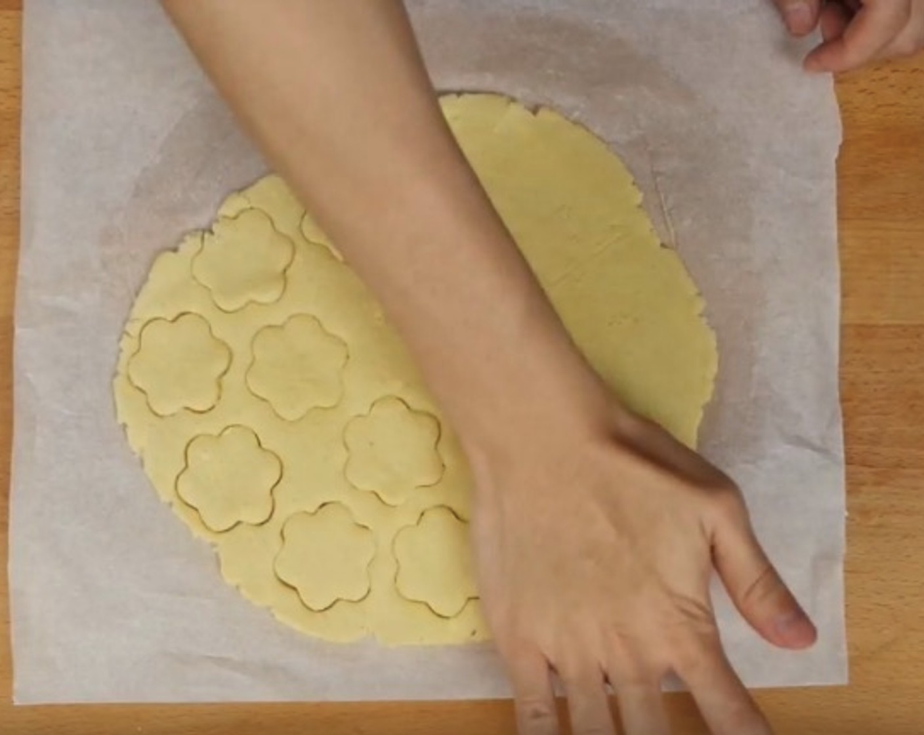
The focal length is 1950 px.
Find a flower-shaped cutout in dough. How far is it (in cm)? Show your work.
Pixel: (229, 478)
Edges: (199, 434), (260, 524)
Size in the image = √((260 - 199)² + (524 - 434)²) = 109 px
Real size ≈ 4.5 cm
Depth = focal length × real size / size in the image = 1950 × 4.5 / 109 = 80.5 cm
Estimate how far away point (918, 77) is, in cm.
85.4
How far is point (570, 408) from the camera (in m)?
0.753
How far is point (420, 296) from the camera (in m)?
0.740
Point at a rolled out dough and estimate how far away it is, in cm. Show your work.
Pixel: (349, 395)
Edges: (174, 506), (650, 224)
Size in the image = √((650 - 174)² + (506 - 224)²) = 553 px
Real size ≈ 23.4 cm
Depth = focal length × real size / size in the image = 1950 × 23.4 / 553 = 82.5 cm
